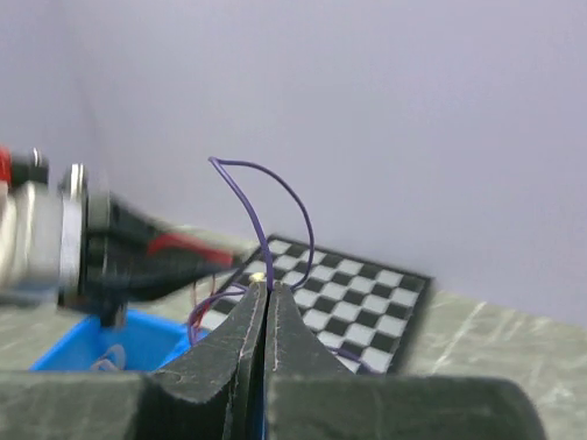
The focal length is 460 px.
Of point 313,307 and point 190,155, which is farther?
point 190,155

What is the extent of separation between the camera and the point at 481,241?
2.333ft

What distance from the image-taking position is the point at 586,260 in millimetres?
655

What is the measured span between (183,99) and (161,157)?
0.488 feet

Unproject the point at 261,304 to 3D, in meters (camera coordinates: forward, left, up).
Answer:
(0.120, 0.008, -0.022)

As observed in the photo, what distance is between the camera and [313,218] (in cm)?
83.5

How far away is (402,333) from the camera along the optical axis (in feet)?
2.189

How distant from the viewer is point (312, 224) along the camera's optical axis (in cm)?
84.1

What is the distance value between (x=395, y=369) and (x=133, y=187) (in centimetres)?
68.3

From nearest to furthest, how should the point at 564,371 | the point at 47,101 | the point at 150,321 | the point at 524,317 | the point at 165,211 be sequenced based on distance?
the point at 150,321 < the point at 564,371 < the point at 524,317 < the point at 47,101 < the point at 165,211

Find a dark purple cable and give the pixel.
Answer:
[291, 190]

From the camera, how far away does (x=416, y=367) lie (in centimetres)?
63.9

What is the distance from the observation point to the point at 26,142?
837mm

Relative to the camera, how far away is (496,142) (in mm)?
631

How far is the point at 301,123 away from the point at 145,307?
0.394 m

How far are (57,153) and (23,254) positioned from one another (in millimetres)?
830

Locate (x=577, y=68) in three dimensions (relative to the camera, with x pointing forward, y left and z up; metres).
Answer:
(0.548, -0.335, 0.179)

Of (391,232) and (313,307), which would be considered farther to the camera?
(391,232)
